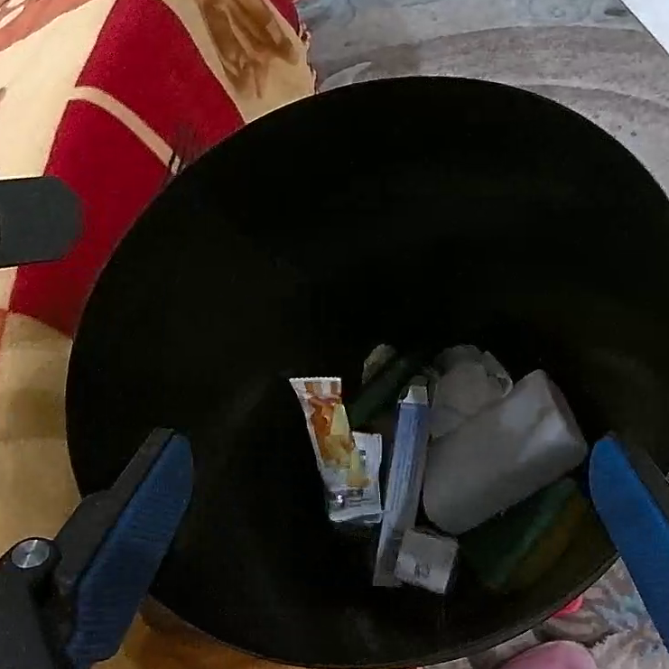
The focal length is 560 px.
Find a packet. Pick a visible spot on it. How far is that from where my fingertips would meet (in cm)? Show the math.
Where the fingertips would meet: at (387, 442), depth ≈ 12.9 cm
Packet: at (350, 459), depth ≈ 27.7 cm
Forward = object depth - fingertip depth = 27.7 - 12.9 = 14.8 cm
Right of the fingertips ≈ -1.8 cm
Down from the fingertips ≈ 5.1 cm
Total distance = √(forward² + right² + down²) = √(14.8² + (-1.8)² + 5.1²) = 15.8 cm
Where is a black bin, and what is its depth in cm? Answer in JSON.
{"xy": [425, 215], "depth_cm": 24.6}
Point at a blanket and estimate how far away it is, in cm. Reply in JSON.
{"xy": [134, 28], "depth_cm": 30.8}
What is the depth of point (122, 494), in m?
0.086
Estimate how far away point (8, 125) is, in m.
0.260
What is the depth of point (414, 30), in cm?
102.0
